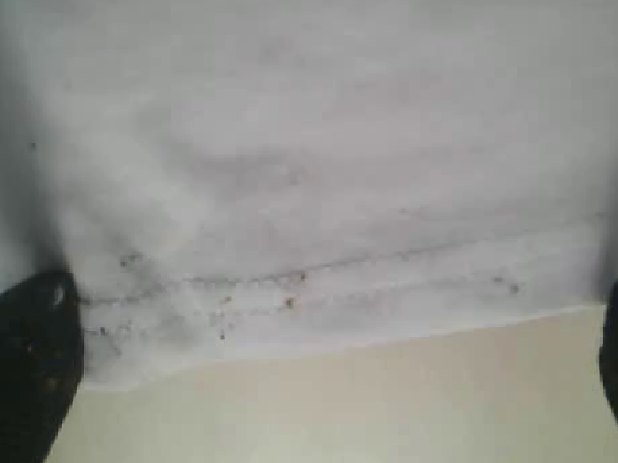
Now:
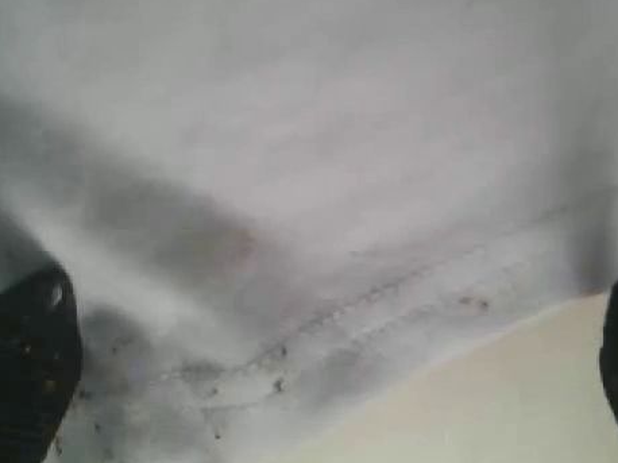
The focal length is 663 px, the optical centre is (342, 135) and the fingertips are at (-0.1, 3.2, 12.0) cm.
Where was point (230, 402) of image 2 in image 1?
[240, 309]
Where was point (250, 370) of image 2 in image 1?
[266, 284]
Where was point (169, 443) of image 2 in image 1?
[176, 340]
